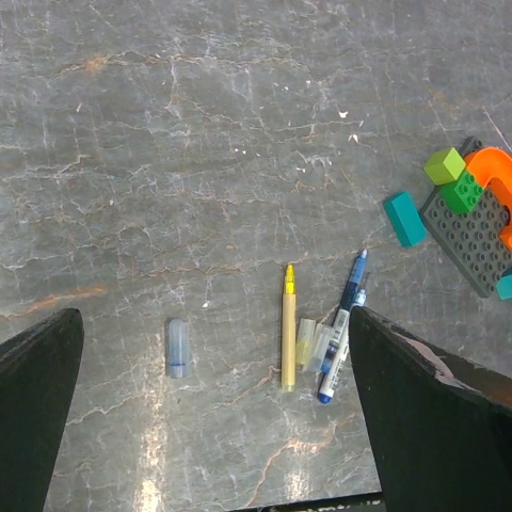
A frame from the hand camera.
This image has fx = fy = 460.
Input: Reading this image like a line of Arabic text, which would you reach first, the grey studded baseplate or the blue-ended pen at (361, 261)?
Output: the grey studded baseplate
Input: Suppose the picture is spun 180°: on which side of the yellow pen at (289, 299) does the grey studded baseplate land, left or right?
Output: left
